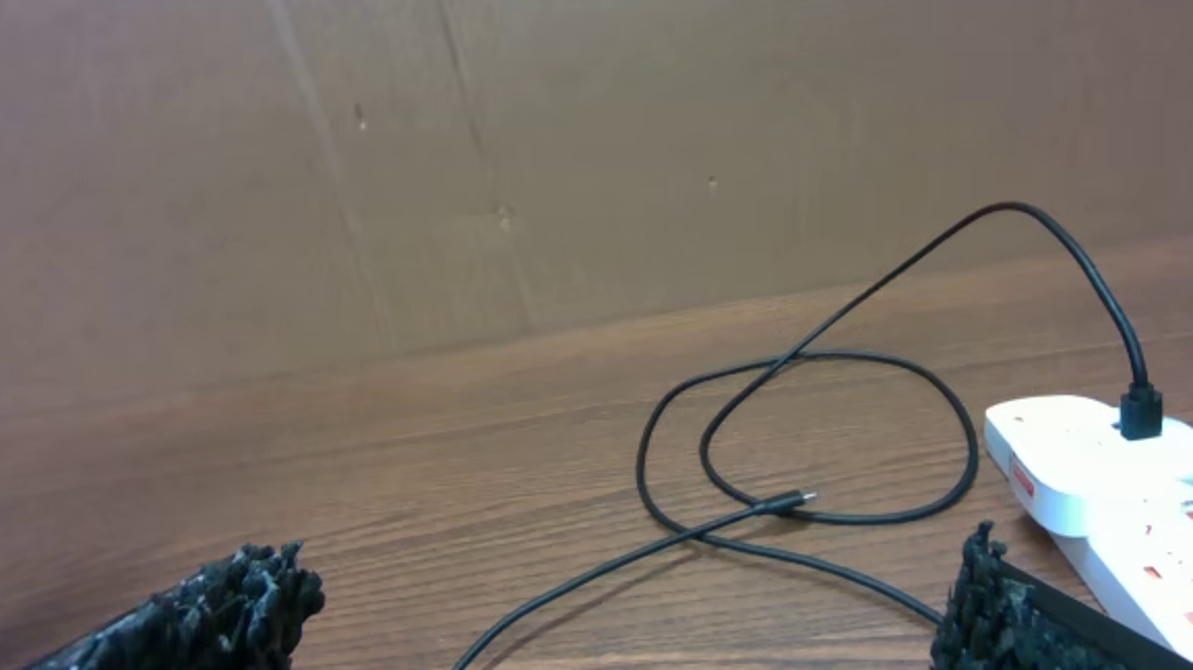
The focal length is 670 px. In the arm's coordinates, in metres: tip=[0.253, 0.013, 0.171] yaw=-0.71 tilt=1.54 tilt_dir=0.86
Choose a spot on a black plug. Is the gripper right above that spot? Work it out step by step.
Black plug: at (1142, 400)
Spot straight below the gripper: below the image
Error right in the image ≈ 0.192 m
Error up in the image ≈ 0.163 m
Image right, in the arm's axes = (cos(yaw), sin(yaw)) = (cos(-0.71), sin(-0.71)) = (0.758, -0.652)
Image up, in the arm's axes = (-sin(yaw), cos(yaw)) = (0.652, 0.758)
Move = error right * image right + error up * image up = 0.192 * (0.758, -0.652) + 0.163 * (0.652, 0.758) = (0.252, -0.002) m
Target = tip + move = (0.253, 0.013) + (0.252, -0.002) = (0.505, 0.011) m
Distance to move = sqrt(0.252^2 + (-0.002)^2) = 0.252 m
Lined up (within 0.02 m)? 0.252 >= 0.02, so no
